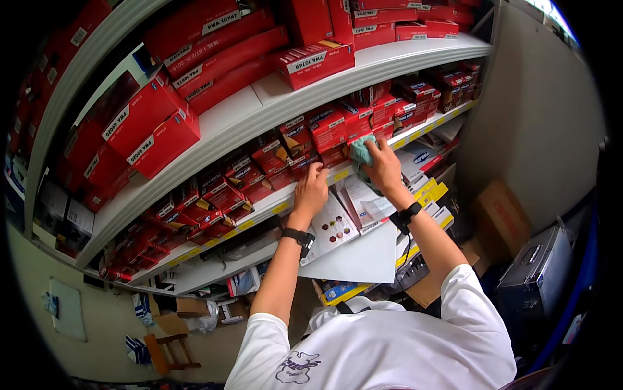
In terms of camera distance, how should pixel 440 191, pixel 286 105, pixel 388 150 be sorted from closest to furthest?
1. pixel 286 105
2. pixel 388 150
3. pixel 440 191

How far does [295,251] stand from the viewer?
1.473 feet

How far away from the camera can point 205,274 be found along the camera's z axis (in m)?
0.836

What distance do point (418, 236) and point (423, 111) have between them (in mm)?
418

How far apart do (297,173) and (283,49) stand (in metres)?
0.324

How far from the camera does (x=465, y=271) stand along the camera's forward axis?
269mm

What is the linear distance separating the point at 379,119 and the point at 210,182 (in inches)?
18.46

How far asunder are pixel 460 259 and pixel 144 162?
649mm

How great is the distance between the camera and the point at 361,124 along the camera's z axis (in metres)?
0.485

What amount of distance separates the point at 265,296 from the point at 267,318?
4.8cm

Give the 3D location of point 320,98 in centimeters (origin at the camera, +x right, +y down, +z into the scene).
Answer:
(2.3, -17.0, 35.5)

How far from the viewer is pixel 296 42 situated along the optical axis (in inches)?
12.69

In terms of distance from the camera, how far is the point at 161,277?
2.514 feet

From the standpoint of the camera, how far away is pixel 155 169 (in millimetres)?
298

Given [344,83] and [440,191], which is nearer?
[344,83]

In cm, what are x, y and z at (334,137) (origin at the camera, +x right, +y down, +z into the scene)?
(6.4, -12.3, 48.0)

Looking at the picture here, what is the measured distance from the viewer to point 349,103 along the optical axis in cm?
48.0

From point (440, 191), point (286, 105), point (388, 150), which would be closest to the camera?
point (286, 105)

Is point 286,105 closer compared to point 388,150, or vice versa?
point 286,105

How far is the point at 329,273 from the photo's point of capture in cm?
82.1

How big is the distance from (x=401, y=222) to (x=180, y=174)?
50.3cm

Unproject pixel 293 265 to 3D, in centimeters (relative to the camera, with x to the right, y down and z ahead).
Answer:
(-3.3, 18.0, 43.5)

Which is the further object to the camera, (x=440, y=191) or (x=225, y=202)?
(x=440, y=191)
